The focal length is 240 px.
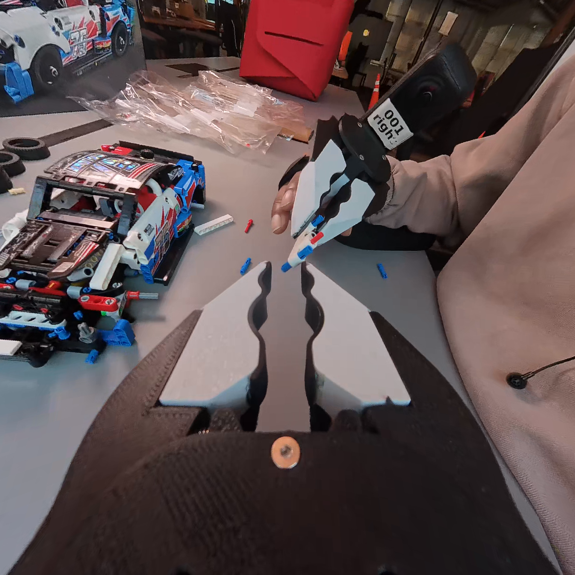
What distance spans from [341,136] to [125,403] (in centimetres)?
24.2

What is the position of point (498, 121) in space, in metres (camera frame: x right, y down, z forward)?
(0.723, -0.571, 0.828)

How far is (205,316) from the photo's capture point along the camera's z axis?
0.09 m

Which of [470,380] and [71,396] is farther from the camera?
[470,380]

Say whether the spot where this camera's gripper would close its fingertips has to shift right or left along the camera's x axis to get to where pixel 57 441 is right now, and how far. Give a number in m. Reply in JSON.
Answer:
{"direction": "left", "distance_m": 0.130}

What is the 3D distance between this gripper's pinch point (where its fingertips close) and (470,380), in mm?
200

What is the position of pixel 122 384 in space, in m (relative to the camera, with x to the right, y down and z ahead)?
(-0.046, 0.027, 0.068)

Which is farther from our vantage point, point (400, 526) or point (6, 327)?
point (6, 327)

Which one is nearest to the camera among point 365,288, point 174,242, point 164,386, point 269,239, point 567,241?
point 164,386

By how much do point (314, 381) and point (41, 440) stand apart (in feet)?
0.56

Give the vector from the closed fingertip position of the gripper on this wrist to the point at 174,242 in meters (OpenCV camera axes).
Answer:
(-0.122, -0.034, 0.107)

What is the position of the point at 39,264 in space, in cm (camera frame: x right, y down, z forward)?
(-16.3, -1.5, 15.8)

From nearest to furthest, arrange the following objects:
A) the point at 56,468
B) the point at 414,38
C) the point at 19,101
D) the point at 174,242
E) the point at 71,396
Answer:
1. the point at 56,468
2. the point at 71,396
3. the point at 174,242
4. the point at 19,101
5. the point at 414,38

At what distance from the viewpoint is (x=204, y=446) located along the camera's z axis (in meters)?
0.05

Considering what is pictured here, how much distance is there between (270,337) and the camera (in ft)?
0.69

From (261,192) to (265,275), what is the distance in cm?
31.2

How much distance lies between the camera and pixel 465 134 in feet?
3.20

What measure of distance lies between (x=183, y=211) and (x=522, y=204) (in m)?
0.34

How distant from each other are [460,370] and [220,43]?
5.148 feet

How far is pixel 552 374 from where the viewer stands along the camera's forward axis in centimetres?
17.2

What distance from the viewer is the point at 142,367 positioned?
0.07 meters

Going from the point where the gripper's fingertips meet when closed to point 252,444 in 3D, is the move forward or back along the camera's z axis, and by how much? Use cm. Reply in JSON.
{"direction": "back", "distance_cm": 10.1}

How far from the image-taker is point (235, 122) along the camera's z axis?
47.9 cm

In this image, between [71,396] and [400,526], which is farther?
[71,396]

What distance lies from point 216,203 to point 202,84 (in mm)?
324

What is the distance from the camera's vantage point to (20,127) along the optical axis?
37.8 cm

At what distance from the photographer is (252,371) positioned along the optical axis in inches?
2.80
